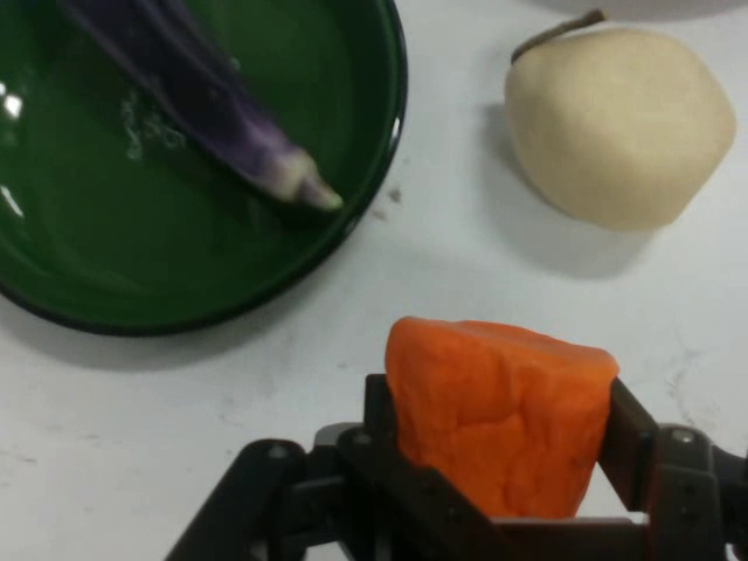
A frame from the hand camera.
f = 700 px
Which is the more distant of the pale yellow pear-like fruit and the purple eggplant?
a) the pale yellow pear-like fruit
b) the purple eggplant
b
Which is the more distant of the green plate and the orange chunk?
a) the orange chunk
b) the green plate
b
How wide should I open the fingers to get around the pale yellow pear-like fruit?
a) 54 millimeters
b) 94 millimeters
b
